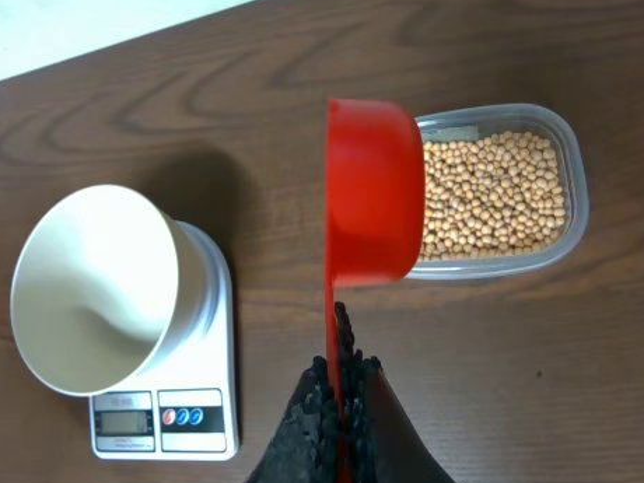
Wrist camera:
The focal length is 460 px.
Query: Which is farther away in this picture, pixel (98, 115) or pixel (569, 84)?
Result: Pixel (98, 115).
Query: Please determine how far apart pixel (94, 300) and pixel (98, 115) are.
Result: 234 mm.
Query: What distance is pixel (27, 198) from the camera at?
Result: 549 mm.
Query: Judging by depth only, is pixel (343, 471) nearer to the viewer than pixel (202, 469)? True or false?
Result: True.
